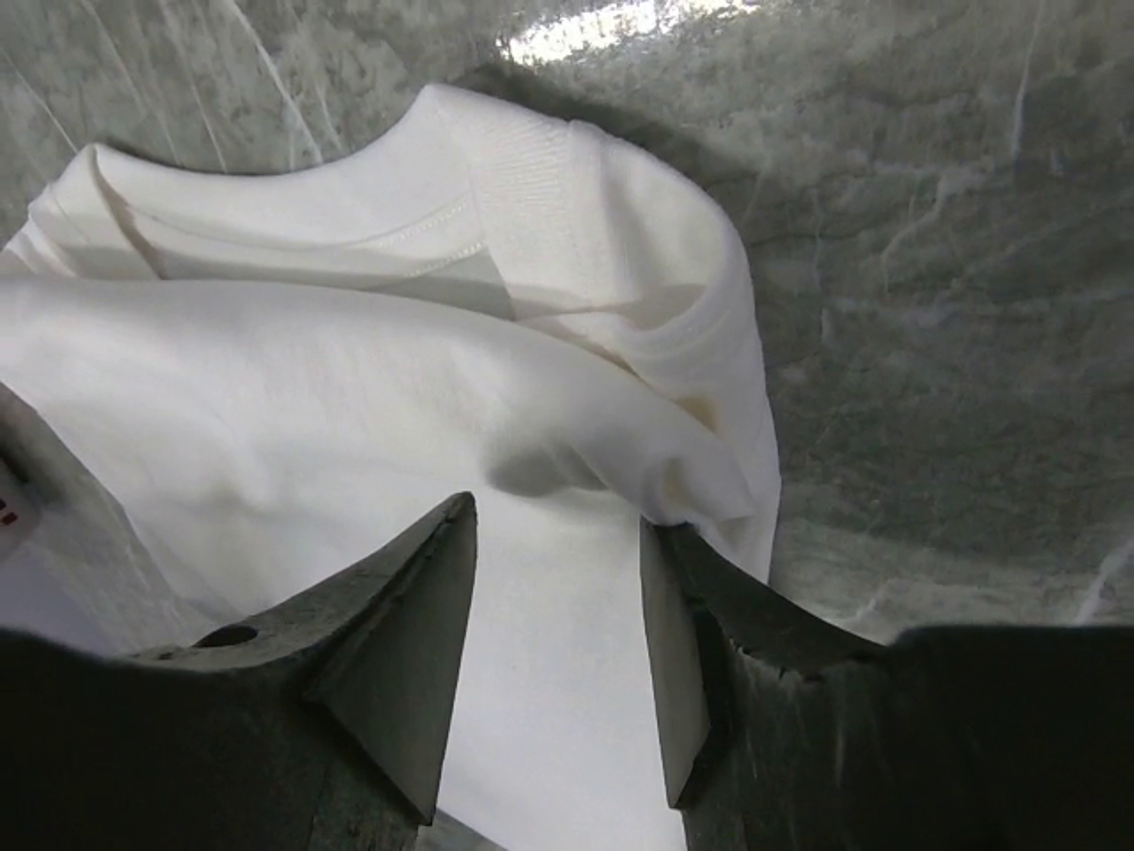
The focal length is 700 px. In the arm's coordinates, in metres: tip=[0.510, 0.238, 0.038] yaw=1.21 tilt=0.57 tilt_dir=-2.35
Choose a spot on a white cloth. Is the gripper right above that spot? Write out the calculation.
White cloth: pixel (206, 332)
Going straight down, the gripper lands at: (564, 498)
Gap right in the image ≈ -0.094 m
Gap up in the image ≈ 0.021 m
Image right, in the arm's axes = (cos(yaw), sin(yaw)) = (cos(1.21), sin(1.21)) = (0.353, 0.936)
Image up, in the arm's axes = (-sin(yaw), cos(yaw)) = (-0.936, 0.353)
Move = gap right × image right + gap up × image up = -0.094 × (0.353, 0.936) + 0.021 × (-0.936, 0.353) = (-0.053, -0.081) m
Goal = tip + move = (0.510, 0.238) + (-0.053, -0.081) = (0.457, 0.157) m
Distance to move = √((-0.053)² + (-0.081)²) = 0.097 m
Lined up (within 0.02 m)? 0.097 ≥ 0.02, so no
